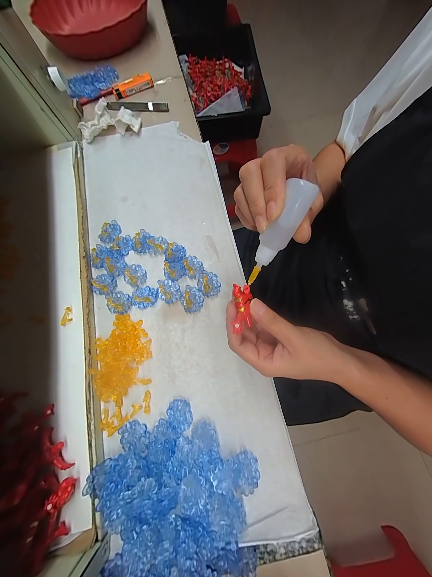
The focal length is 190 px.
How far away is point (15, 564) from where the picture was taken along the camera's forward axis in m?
0.165

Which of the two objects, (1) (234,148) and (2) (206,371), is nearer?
(2) (206,371)

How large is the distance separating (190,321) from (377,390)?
0.211 m

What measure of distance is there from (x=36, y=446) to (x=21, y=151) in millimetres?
443

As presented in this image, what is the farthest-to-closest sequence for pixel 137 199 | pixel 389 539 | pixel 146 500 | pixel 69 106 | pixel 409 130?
pixel 389 539
pixel 69 106
pixel 137 199
pixel 146 500
pixel 409 130

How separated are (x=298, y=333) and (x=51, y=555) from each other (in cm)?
31.4

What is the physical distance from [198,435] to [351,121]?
0.460 m

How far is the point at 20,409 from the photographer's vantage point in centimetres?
21.3

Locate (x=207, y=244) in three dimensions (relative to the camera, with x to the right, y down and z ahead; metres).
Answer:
(-0.012, -0.067, 0.284)

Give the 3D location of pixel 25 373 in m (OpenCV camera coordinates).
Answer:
(-0.231, 0.104, 0.227)

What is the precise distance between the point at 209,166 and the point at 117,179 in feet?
0.527

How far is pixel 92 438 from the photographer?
21.3 cm

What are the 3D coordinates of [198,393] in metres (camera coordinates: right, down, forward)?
(-0.021, 0.130, 0.232)

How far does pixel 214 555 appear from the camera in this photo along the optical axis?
0.587 ft

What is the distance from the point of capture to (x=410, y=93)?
16.0 cm

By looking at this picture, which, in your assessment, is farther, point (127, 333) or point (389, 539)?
point (389, 539)

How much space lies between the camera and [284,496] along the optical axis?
0.198 meters

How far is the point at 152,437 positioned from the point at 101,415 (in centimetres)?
6.8

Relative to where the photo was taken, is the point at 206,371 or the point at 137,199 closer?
the point at 206,371

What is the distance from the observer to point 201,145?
1.082 ft

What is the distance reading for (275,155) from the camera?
0.420 feet

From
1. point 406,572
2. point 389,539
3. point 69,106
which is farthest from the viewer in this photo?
point 389,539

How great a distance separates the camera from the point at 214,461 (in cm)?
20.1
